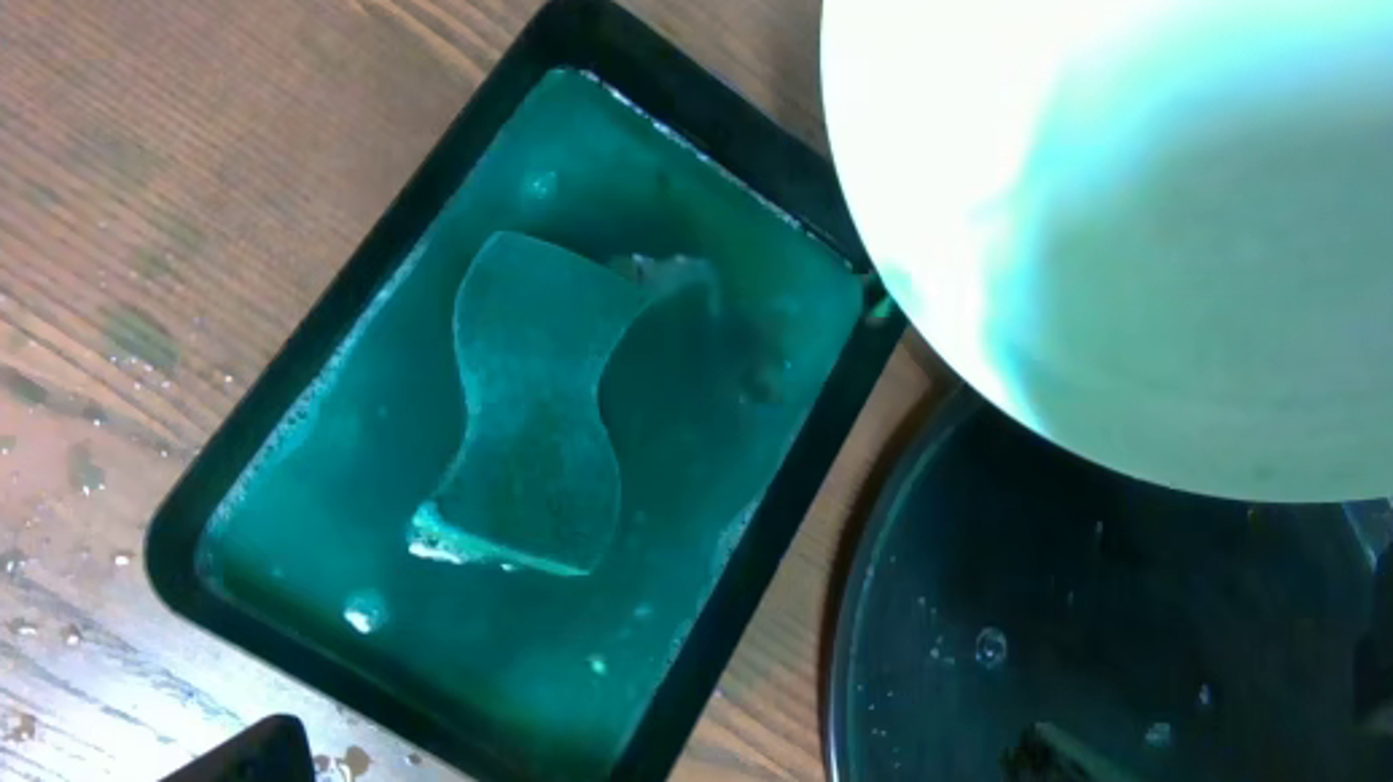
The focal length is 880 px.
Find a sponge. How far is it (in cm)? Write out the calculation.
Position in the image: (533, 401)
Edges: (506, 565), (567, 251)
Span in the image = sqrt((567 - 506)^2 + (565 - 251)^2) = 320 px
Physical span ≈ 12.6 cm
Distance = focal length * physical span / span in the image = 880 * 12.6 / 320 = 34.6 cm
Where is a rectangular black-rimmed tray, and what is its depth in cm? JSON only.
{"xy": [278, 458], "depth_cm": 31.0}
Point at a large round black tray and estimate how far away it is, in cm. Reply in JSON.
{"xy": [974, 753], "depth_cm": 36.8}
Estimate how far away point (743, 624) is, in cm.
32.8
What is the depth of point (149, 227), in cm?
31.1
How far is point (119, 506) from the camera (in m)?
0.30
